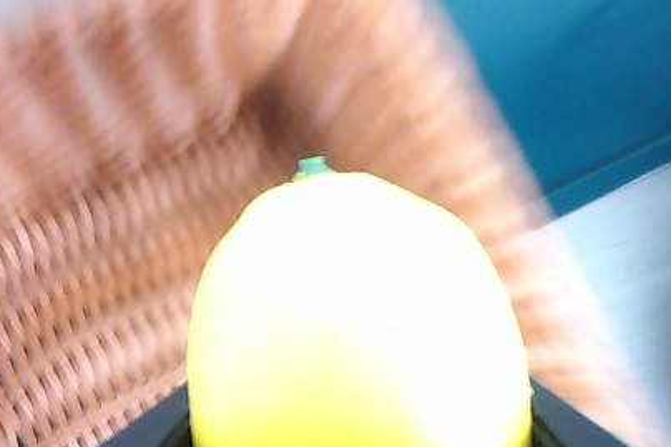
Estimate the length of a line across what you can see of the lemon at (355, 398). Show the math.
Actual span ≈ 4.5 cm
Edge pixels: (190, 398), (530, 398)
Apparent span = 530 - 190 = 340 px
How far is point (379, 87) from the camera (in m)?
0.23
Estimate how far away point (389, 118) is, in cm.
23.5
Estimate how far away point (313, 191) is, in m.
0.10
